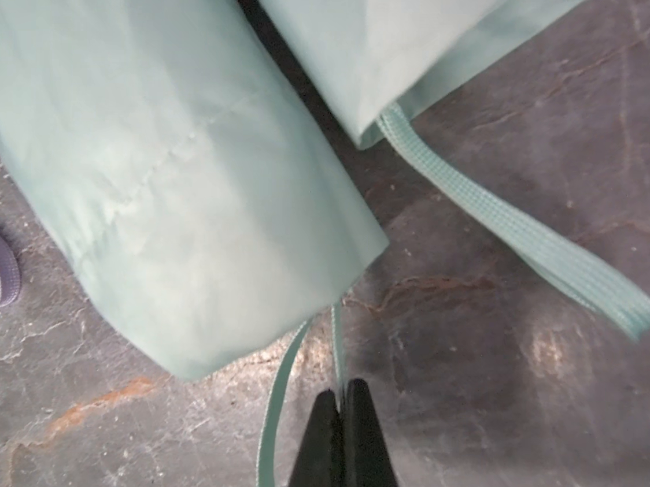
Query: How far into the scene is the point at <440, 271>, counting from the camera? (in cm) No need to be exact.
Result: 10 cm
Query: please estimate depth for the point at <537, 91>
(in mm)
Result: 88 mm
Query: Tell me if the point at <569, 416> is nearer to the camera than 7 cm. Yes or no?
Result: No
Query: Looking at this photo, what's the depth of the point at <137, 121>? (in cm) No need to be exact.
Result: 7 cm
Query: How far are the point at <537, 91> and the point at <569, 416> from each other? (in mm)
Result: 77 mm
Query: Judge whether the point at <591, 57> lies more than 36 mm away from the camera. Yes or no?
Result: Yes
